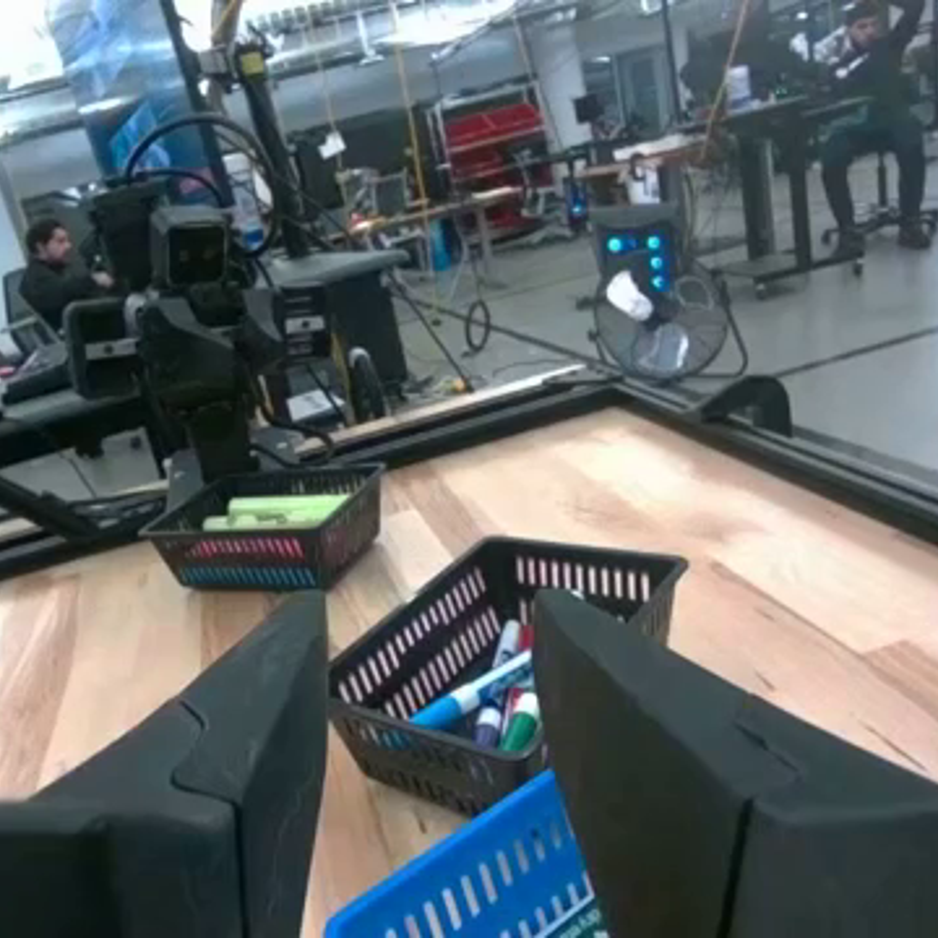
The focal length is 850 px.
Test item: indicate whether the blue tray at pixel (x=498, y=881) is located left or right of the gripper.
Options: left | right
right

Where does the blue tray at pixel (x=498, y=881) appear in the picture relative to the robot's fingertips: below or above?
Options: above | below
below

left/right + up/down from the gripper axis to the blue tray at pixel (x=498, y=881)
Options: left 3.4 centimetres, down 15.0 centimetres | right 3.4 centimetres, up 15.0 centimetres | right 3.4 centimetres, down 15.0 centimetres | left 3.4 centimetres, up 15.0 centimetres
right 3.4 centimetres, down 15.0 centimetres

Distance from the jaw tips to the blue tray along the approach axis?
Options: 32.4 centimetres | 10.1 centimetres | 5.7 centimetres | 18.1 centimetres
10.1 centimetres

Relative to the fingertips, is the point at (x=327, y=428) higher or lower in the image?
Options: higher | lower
higher

